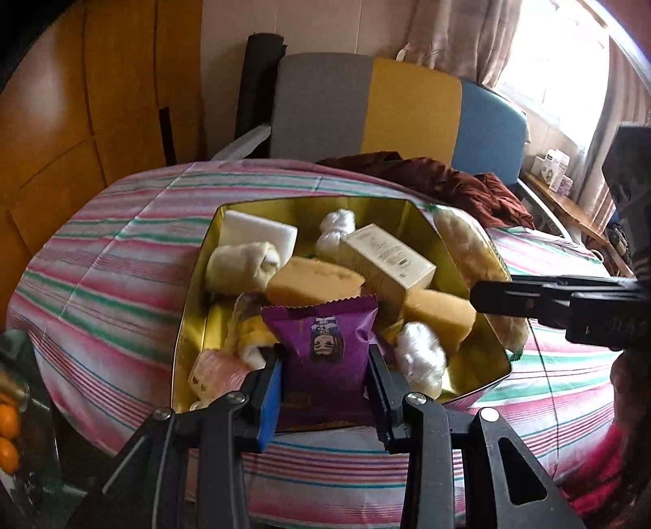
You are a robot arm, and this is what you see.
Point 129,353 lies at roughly 20.3 cm from the camera.
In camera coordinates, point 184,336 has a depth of 18.1 cm.
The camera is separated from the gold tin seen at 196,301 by 21.7 cm.
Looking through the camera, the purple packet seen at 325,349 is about 10.4 cm away.
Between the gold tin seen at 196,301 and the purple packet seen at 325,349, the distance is 16.7 cm.
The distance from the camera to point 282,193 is 42.9 cm.
